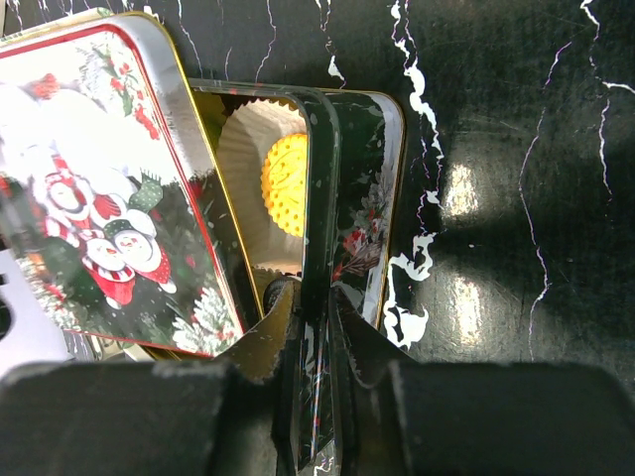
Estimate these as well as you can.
[request] Which vertical direction in the frame gets the pleated paper cup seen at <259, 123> over to the lid?
1. down
2. up
[reply] 1
[request] To move the lid seen at <117, 225> onto the spot where the orange cookie seen at <283, 180> is, which way and how far in camera left/right, up/down and forward/back?
1. left by 0.08 m, up by 0.02 m, back by 0.01 m
2. right by 0.08 m, up by 0.02 m, back by 0.01 m
[reply] 2
[request] Determine whether the pleated paper cup lies to the left or right of the gripper fingers in image coordinates.
1. right
2. left
[reply] 2
